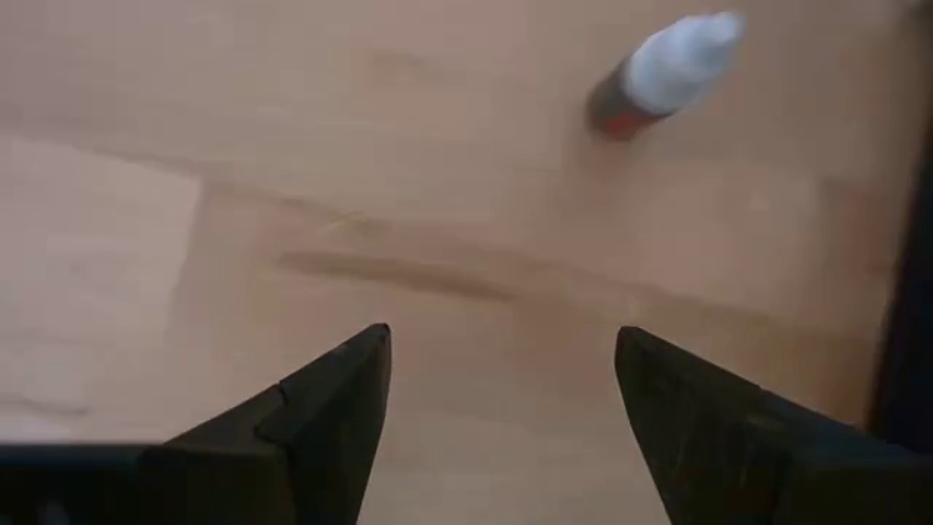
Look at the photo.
(1) How far are the pincers' tips from the white-capped bottle at <664, 73>?
A: 4.9 inches B: 2.7 inches C: 15.8 inches D: 8.8 inches
Solution: B
